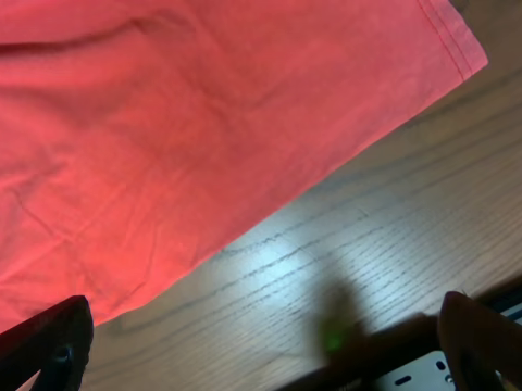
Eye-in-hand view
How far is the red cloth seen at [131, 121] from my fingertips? 240 millimetres.
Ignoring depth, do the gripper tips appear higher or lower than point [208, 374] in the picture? Higher.
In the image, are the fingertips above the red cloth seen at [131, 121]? No.
